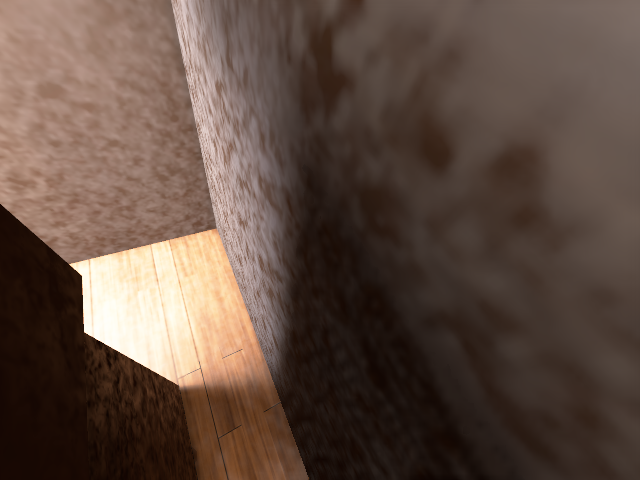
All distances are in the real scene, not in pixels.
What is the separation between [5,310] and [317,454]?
102.1 centimetres

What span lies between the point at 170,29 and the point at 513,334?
61.10 inches

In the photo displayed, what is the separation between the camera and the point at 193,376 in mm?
1530

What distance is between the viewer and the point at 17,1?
2.833 ft

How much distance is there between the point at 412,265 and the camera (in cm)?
24.0

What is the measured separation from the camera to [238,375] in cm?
157.9

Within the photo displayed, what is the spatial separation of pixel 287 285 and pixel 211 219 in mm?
1663

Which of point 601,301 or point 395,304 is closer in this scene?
point 601,301

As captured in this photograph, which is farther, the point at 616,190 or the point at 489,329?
the point at 489,329

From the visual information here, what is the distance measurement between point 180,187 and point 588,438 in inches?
77.76

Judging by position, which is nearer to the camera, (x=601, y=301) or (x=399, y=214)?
(x=601, y=301)

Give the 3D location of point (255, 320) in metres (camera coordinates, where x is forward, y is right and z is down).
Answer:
(1.528, -0.390, 0.487)

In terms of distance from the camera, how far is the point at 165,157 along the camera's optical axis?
1.51 m

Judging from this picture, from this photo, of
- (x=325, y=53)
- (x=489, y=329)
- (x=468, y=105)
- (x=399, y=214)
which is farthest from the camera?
(x=325, y=53)

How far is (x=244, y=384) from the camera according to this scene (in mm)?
1557

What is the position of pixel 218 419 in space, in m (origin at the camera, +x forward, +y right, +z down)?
(1.433, -0.576, 1.019)

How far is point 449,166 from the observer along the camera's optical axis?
0.592ft

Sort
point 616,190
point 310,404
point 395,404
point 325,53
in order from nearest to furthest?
point 616,190 < point 325,53 < point 395,404 < point 310,404

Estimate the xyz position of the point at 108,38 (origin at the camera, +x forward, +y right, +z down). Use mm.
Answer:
(1029, -862, -821)

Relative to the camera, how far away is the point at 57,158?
1263 millimetres

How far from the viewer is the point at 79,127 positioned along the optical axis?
3.964 ft

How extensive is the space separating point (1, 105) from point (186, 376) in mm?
1542

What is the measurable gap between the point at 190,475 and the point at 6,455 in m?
1.29
